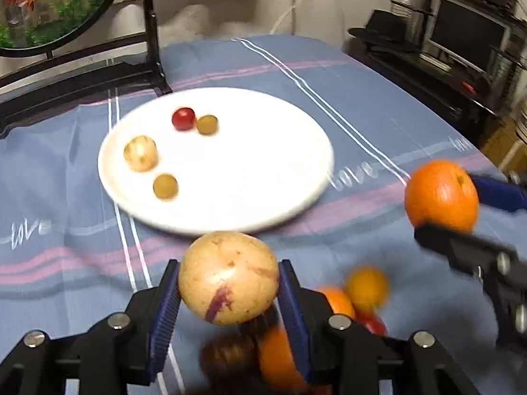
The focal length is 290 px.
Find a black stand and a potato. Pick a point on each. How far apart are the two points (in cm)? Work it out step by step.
Black stand: pixel (58, 96), depth ≈ 40.1 cm
Potato: pixel (229, 271), depth ≈ 10.0 cm
Offset in the image plane ≈ 33.4 cm
Depth offset = 40.1 − 10.0 = 30.1 cm
Distance = √(offset in the image plane² + depth offset²) = √(33.4² + 30.1²) = 45.0 cm
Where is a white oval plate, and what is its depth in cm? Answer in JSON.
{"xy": [250, 177], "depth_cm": 31.1}
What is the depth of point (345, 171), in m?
0.318
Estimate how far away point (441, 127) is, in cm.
38.9
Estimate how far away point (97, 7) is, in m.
0.339
